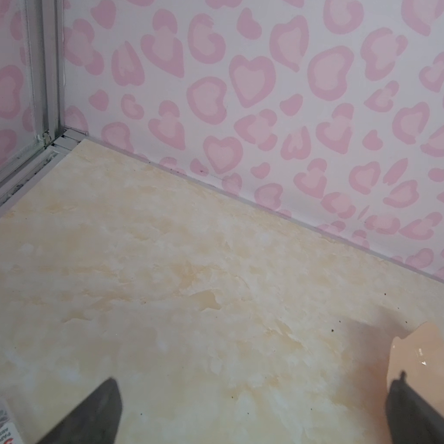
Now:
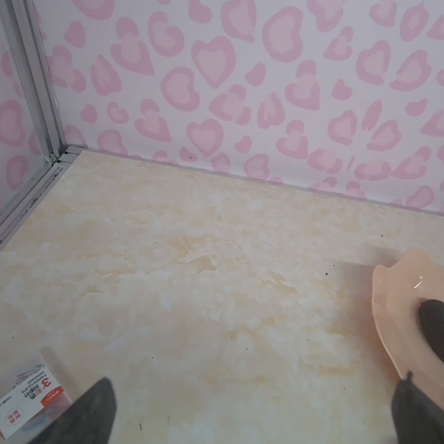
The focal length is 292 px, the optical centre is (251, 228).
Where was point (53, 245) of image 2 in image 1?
[36, 249]
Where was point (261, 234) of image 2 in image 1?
[269, 273]
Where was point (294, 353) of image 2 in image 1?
[298, 424]
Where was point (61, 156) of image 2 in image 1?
[57, 139]
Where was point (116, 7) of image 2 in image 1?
out of view
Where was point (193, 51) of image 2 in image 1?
[232, 64]
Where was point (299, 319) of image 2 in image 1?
[303, 381]
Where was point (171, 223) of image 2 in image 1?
[175, 244]
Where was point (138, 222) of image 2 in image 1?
[138, 237]
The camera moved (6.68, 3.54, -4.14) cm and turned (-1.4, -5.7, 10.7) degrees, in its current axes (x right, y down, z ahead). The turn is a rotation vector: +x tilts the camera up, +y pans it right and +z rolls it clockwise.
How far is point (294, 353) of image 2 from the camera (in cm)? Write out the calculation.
Same point in image 1: (298, 424)
Lens distortion: small, but non-square pixels can throw off triangulation
Estimated depth ≈ 36.5 cm
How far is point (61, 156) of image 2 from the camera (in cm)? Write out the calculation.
Same point in image 1: (57, 139)
Lens distortion: small, but non-square pixels can throw off triangulation
Estimated depth ≈ 56.8 cm
